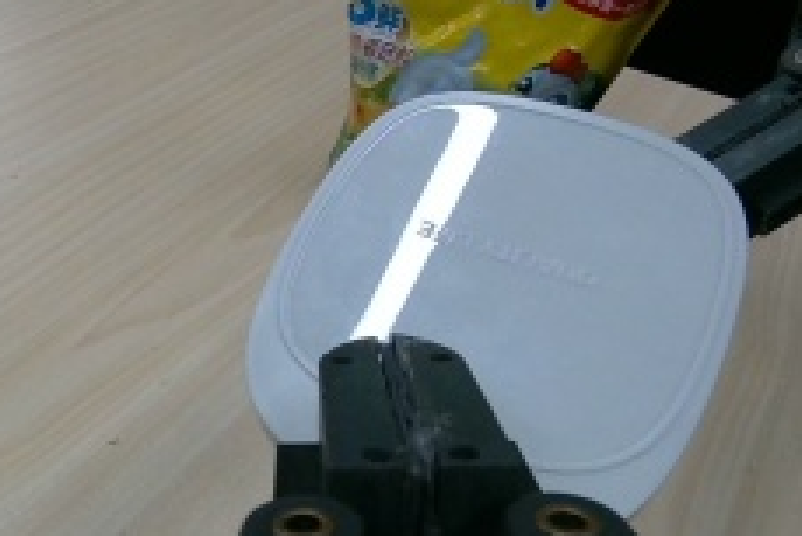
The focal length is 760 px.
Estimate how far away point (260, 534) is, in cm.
7.0
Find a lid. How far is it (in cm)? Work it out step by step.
Position in the image: (520, 232)
Endpoints: (287, 245), (725, 337)
Size in the image = √((725 − 287)² + (337 − 245)²) = 448 px
Actual size ≈ 7.8 cm
Depth = focal length × actual size ÷ size in the image = 760 × 7.8 ÷ 448 = 13.2 cm
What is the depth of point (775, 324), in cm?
31.1
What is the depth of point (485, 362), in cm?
12.0
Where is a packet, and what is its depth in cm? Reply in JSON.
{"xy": [509, 8], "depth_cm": 26.1}
